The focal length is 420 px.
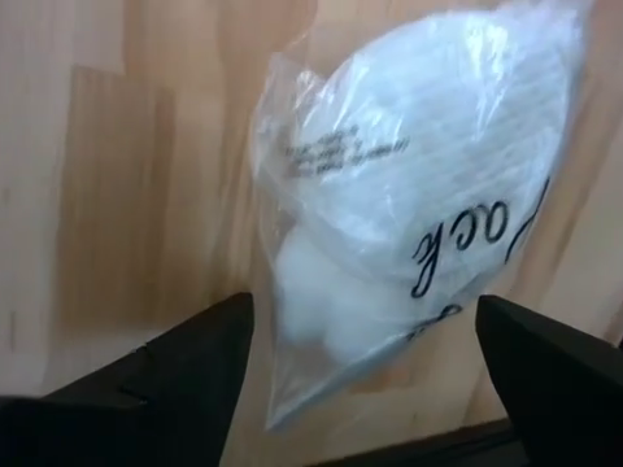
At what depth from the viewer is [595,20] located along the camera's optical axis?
12.8 centimetres

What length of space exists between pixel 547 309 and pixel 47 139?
0.633ft

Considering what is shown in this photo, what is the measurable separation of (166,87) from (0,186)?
0.113ft

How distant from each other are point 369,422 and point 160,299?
0.097m

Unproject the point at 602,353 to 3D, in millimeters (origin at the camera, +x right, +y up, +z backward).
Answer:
(50, -21, -70)

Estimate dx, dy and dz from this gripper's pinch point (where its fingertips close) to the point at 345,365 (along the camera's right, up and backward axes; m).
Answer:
(-0.004, -0.020, -0.019)

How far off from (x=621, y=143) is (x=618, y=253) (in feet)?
0.204

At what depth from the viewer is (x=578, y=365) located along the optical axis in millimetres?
67

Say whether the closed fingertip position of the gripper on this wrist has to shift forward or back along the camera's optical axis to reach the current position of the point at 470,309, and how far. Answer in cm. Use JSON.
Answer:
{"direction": "forward", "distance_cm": 4.7}

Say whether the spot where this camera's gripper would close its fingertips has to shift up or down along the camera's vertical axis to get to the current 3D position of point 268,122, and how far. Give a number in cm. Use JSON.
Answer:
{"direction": "up", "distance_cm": 4.5}

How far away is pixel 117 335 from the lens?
0.097 m

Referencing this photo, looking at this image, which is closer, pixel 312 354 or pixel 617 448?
pixel 617 448

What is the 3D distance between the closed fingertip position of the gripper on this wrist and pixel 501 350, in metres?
0.034

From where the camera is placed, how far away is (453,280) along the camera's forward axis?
0.437 ft

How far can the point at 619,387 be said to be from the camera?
5.9 cm

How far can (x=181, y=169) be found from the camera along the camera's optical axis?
90 mm

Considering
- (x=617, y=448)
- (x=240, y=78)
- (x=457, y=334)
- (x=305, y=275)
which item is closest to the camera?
(x=617, y=448)

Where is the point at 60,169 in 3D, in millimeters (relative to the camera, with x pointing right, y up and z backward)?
(-47, 12, -79)

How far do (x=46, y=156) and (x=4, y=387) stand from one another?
0.167ft

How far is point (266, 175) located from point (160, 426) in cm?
5.7

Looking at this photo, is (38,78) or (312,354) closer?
(38,78)

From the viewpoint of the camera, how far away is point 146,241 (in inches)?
3.62

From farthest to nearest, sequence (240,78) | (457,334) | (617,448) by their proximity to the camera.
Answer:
(457,334)
(240,78)
(617,448)

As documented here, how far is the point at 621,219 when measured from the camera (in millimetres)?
183

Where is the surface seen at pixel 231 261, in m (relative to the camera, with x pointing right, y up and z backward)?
(-0.019, -0.007, -0.103)

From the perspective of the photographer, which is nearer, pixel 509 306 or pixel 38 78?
pixel 38 78

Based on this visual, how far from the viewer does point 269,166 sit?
98 millimetres
